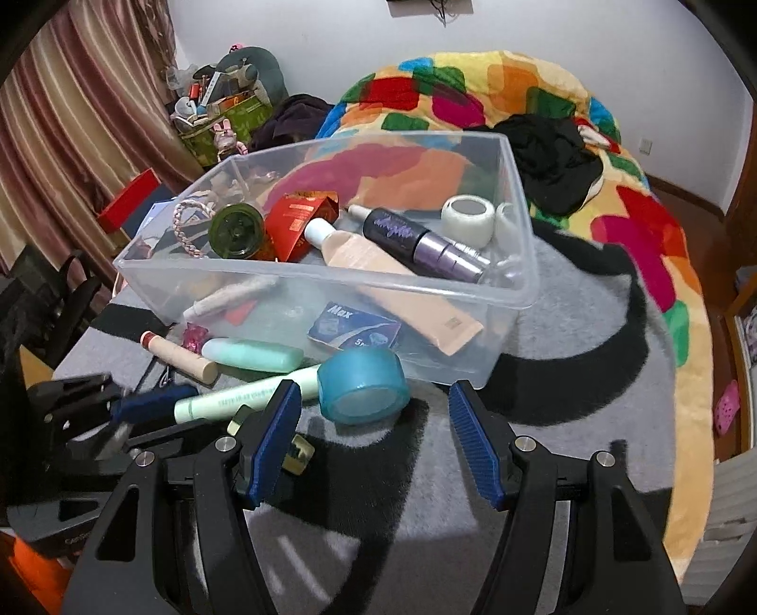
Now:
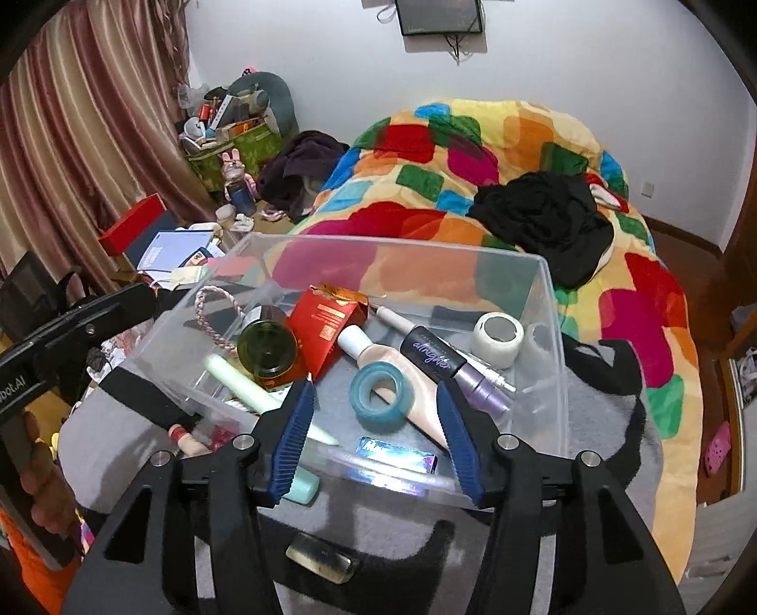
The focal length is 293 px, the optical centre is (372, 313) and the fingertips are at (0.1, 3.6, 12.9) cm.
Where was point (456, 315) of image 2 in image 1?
[427, 208]
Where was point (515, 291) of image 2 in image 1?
[484, 180]
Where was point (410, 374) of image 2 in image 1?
[374, 250]
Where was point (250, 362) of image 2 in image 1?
[220, 246]
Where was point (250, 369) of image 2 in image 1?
[221, 253]
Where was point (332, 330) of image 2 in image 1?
[301, 222]
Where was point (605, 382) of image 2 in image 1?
[595, 264]
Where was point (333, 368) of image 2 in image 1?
[302, 261]
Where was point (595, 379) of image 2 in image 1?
[586, 264]
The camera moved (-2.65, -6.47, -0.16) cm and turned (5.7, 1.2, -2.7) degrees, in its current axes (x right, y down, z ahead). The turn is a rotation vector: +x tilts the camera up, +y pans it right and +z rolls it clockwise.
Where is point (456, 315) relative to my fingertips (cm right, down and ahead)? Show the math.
In image 1: (427, 208)
Lens distortion: too large to triangulate
Depth by eye: about 24.0 cm
Right of the camera: about 7.1 cm
Down from the camera: about 0.1 cm
Offset = (right, down, depth) - fingertips = (7.1, 0.1, 24.0) - (0.1, 3.6, 12.9) = (7.0, -3.5, 11.1) cm
Between the fingers? no
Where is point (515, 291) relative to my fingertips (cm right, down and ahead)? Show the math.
In image 1: (484, 180)
Lens distortion: too large to triangulate
Depth by eye: about 20.4 cm
Right of the camera: about 10.9 cm
Down from the camera: about -1.7 cm
Offset = (right, down, depth) - fingertips = (10.9, -1.7, 20.4) - (0.1, 3.6, 12.9) = (10.8, -5.3, 7.5) cm
Between the fingers? no
